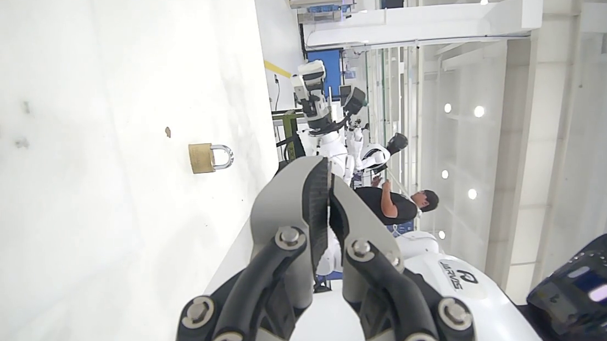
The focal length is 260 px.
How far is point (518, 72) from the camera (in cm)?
364.4
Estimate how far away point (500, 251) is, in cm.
430.7
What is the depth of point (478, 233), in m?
4.737
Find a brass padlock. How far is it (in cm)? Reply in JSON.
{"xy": [201, 153], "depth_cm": 38.9}
